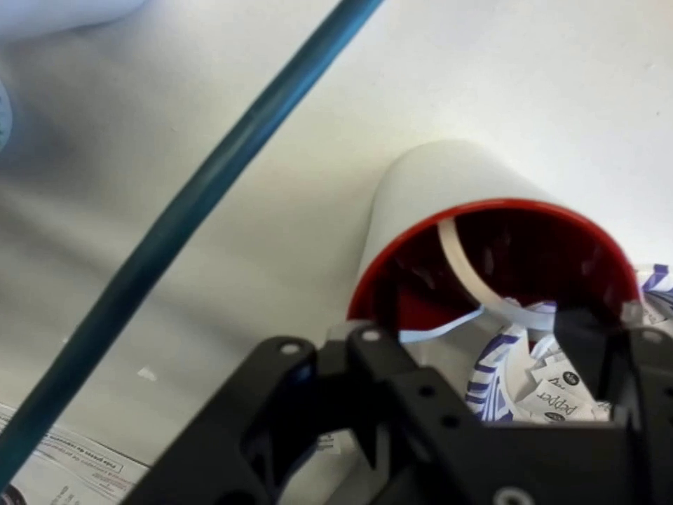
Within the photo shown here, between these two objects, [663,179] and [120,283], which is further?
[663,179]

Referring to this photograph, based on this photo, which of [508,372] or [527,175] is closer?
[527,175]

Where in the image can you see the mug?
(467,271)

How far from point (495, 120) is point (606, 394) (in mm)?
141

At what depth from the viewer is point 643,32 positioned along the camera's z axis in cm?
20.8

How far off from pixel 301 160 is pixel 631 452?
0.189m

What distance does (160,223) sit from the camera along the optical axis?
0.125 m

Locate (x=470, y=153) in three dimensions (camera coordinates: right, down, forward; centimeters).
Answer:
(6.1, -4.5, 23.0)

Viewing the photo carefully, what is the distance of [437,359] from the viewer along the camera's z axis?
0.287 metres

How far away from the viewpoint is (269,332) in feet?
0.936

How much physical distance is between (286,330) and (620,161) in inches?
7.46

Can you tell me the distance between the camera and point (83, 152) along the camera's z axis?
24.7 cm

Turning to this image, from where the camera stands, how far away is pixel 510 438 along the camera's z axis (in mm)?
86

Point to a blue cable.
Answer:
[172, 225]

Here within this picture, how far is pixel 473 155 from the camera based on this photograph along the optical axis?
0.227m

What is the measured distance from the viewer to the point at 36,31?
6.24 inches

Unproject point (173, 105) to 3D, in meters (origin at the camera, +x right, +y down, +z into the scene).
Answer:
(-0.072, -0.065, 0.236)

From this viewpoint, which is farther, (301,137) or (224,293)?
(224,293)

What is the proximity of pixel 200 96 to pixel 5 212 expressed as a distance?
11.4 cm
